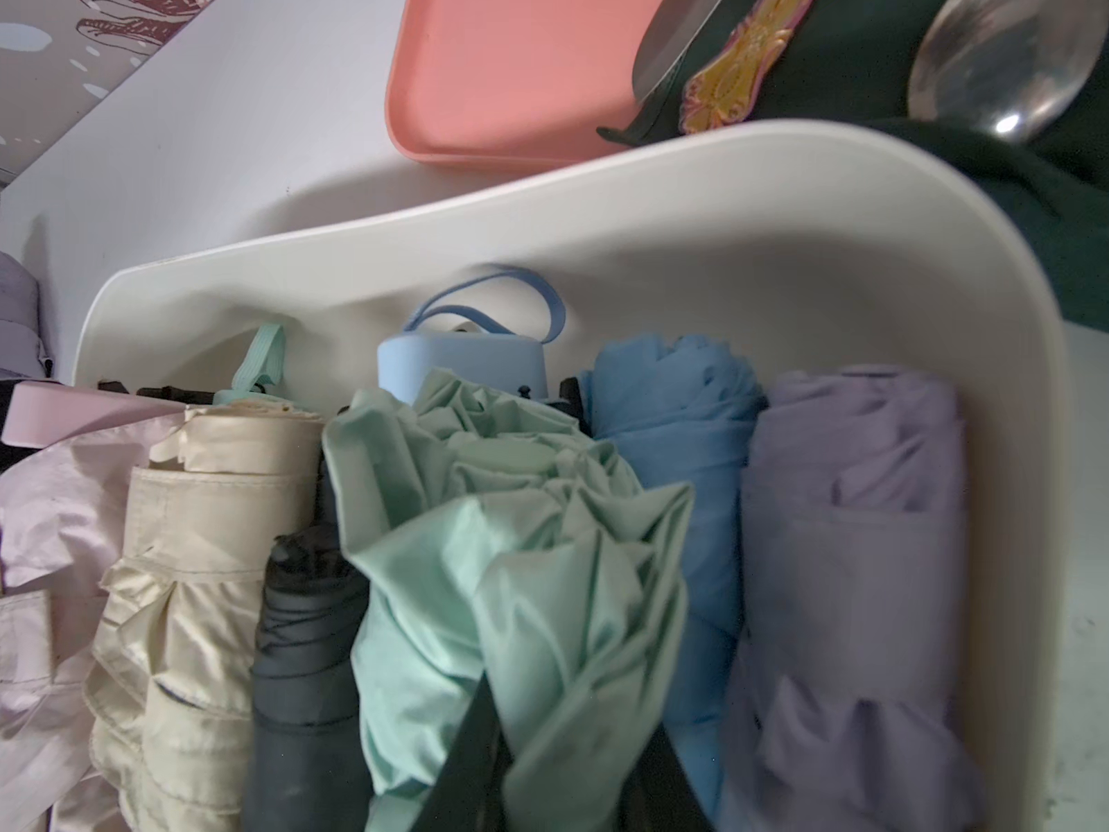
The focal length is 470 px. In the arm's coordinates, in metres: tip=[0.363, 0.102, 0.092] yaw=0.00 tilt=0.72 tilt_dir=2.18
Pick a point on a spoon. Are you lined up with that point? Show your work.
Spoon: at (1008, 56)
Going straight down, the gripper lands at: (659, 586)
Error right in the image ≈ 0.100 m
Error up in the image ≈ 0.143 m
Image right, in the arm's axes = (cos(yaw), sin(yaw)) = (cos(0.00), sin(0.00)) = (1.000, 0.000)
Image up, in the arm's axes = (-sin(yaw), cos(yaw)) = (0.000, 1.000)
Move = error right * image right + error up * image up = 0.100 * (1.000, 0.000) + 0.143 * (0.000, 1.000) = (0.100, 0.143) m
Goal = tip + move = (0.363, 0.102) + (0.100, 0.143) = (0.463, 0.245) m
Length of the move = sqrt(0.100^2 + 0.143^2) = 0.174 m
Lined up (within 0.02 m)? 0.174 >= 0.02, so no
